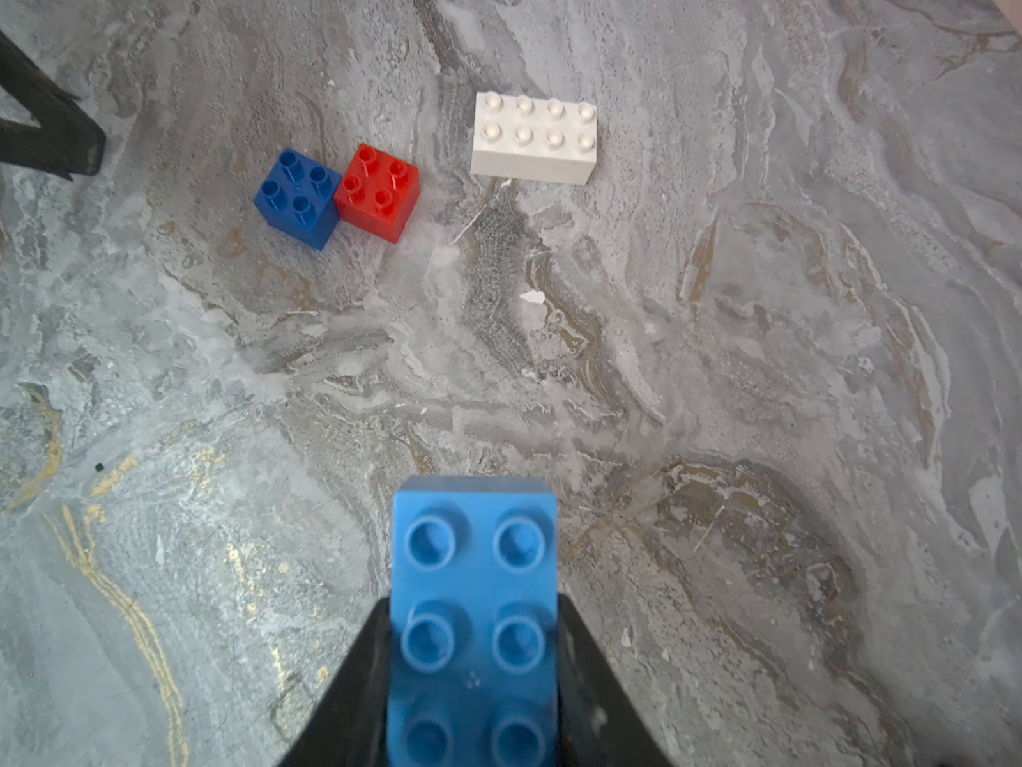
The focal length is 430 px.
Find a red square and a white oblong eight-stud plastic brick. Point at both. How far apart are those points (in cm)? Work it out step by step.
Red square: pixel (379, 190), depth ≈ 20.5 cm
White oblong eight-stud plastic brick: pixel (536, 137), depth ≈ 21.9 cm
Gap in the image plane ≈ 8.3 cm
Depth gap = 21.9 - 20.5 = 1.4 cm
Total distance = √(gap in the image plane² + depth gap²) = √(8.3² + 1.4²) = 8.4 cm
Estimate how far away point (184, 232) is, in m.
0.22
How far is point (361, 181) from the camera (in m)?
0.20
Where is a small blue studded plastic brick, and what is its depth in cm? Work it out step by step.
Position in the image: (472, 595)
Opposite edges: (391, 621), (556, 621)
Size in the image = 556 - 391 = 165 px
True size ≈ 3.1 cm
Depth = focal length × true size / size in the image = 430 × 3.1 / 165 = 8.1 cm
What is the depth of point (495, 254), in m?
0.23
